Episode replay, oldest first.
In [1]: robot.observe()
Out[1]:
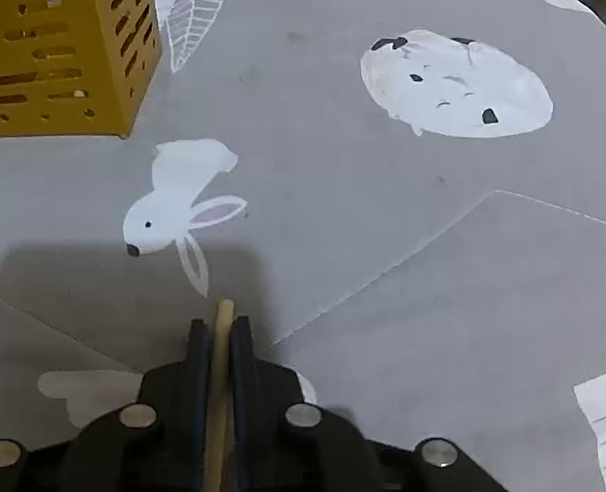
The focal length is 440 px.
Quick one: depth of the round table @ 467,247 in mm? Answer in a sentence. The distance from the camera to the round table @ 467,247 is 150 millimetres.
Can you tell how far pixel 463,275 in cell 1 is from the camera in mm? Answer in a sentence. The depth of pixel 463,275 in cell 1 is 144 millimetres.
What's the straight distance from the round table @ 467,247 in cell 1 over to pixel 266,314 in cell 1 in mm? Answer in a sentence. The distance separating the round table @ 467,247 in cell 1 and pixel 266,314 in cell 1 is roughly 75 millimetres.
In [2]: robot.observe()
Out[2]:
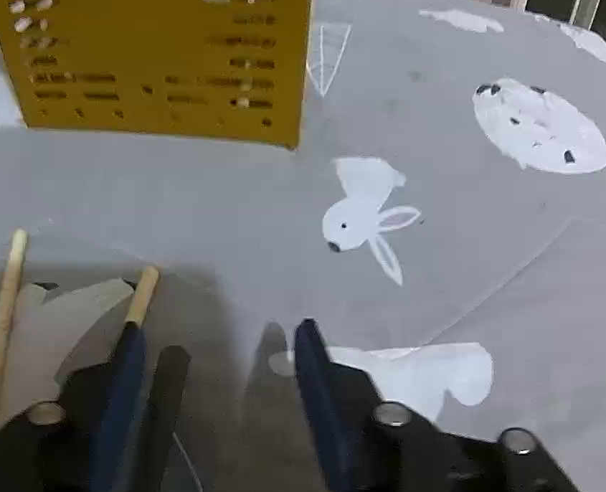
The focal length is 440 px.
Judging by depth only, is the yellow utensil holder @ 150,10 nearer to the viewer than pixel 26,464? no
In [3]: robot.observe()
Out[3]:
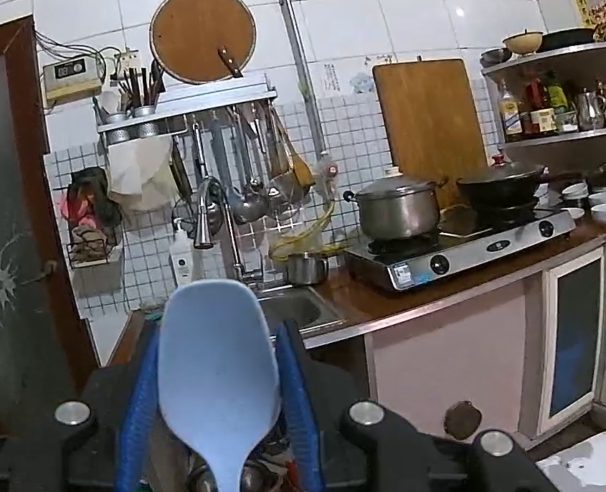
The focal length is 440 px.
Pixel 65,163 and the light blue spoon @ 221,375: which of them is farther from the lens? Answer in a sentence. Of pixel 65,163 and the light blue spoon @ 221,375, the one farther from the camera is pixel 65,163.
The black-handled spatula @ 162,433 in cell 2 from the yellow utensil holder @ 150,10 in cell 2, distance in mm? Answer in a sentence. The 3D distance between the black-handled spatula @ 162,433 in cell 2 and the yellow utensil holder @ 150,10 in cell 2 comes to 159 millimetres.
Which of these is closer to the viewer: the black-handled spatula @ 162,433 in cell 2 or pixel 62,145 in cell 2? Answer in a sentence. The black-handled spatula @ 162,433 in cell 2 and pixel 62,145 in cell 2 differ in depth, and the closer of them is the black-handled spatula @ 162,433 in cell 2.
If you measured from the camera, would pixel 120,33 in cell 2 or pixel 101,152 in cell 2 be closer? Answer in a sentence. Weighing pixel 120,33 in cell 2 against pixel 101,152 in cell 2 for camera distance, the nearer is pixel 120,33 in cell 2.
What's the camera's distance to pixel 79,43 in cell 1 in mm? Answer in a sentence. The distance from the camera to pixel 79,43 in cell 1 is 136 millimetres.
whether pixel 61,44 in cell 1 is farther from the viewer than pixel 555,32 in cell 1 no
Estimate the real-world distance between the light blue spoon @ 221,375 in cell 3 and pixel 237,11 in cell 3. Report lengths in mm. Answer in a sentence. The estimated distance from pixel 237,11 in cell 3 to the light blue spoon @ 221,375 in cell 3 is 1549 millimetres.
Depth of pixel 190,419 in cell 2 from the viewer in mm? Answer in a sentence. From where the picture was taken, pixel 190,419 in cell 2 is about 127 millimetres away.
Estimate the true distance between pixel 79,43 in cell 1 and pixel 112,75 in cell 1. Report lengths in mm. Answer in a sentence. The 3D distance between pixel 79,43 in cell 1 and pixel 112,75 in cell 1 comes to 19 millimetres.
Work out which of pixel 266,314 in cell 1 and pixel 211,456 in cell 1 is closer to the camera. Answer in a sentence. Comparing pixel 266,314 in cell 1 with pixel 211,456 in cell 1, the nearer to the camera is pixel 211,456 in cell 1.
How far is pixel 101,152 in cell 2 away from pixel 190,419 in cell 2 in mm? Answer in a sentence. Taking depth into account, pixel 101,152 in cell 2 and pixel 190,419 in cell 2 are 135 millimetres apart.
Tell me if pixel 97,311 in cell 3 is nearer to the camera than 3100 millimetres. yes
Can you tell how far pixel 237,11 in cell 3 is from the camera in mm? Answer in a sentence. Measured from the camera, pixel 237,11 in cell 3 is 1379 millimetres away.
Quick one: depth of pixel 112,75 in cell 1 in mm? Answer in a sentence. The camera sees pixel 112,75 in cell 1 at a depth of 149 millimetres.
